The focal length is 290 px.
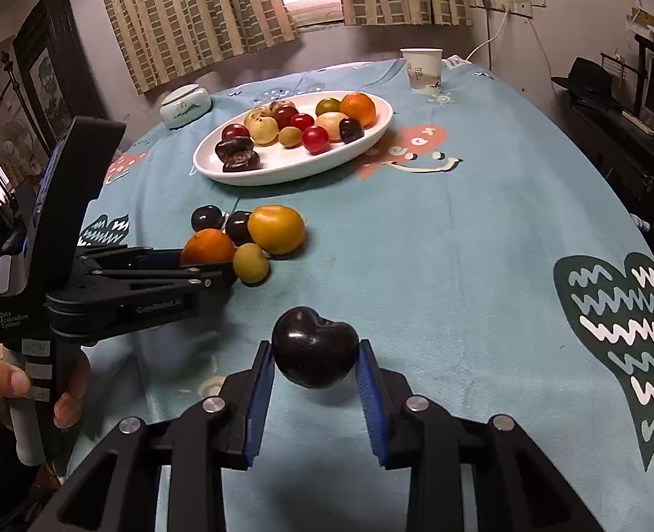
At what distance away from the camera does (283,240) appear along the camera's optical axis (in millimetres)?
206

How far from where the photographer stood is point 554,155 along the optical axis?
0.239 meters

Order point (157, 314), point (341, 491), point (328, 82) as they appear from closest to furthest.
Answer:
point (341, 491) < point (157, 314) < point (328, 82)

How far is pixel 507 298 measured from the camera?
0.155 meters

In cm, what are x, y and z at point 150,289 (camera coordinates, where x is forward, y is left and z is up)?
(12.2, 8.4, -1.1)

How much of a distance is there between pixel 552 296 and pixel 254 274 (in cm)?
20.4

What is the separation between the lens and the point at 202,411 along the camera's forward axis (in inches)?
2.67

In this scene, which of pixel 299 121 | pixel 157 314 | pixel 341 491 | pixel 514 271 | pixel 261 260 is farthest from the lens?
pixel 299 121

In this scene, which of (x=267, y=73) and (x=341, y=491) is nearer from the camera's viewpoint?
(x=341, y=491)

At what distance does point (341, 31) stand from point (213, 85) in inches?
25.44

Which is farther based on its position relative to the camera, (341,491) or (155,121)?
(155,121)

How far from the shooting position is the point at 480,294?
0.161m

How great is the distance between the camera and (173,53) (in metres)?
0.944

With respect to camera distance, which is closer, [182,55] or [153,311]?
[153,311]

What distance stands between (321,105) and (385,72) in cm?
32.5

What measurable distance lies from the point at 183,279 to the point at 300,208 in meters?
0.139

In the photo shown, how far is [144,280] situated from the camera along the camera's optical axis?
0.127 metres

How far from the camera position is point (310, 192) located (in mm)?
270

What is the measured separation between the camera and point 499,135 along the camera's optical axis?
0.279m

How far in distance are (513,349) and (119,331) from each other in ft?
0.668

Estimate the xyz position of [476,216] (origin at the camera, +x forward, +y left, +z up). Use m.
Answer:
(0.206, -0.117, 0.039)

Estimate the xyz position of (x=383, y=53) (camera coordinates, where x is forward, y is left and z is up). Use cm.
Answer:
(94.5, -23.6, 86.3)

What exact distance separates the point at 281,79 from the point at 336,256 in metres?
0.623
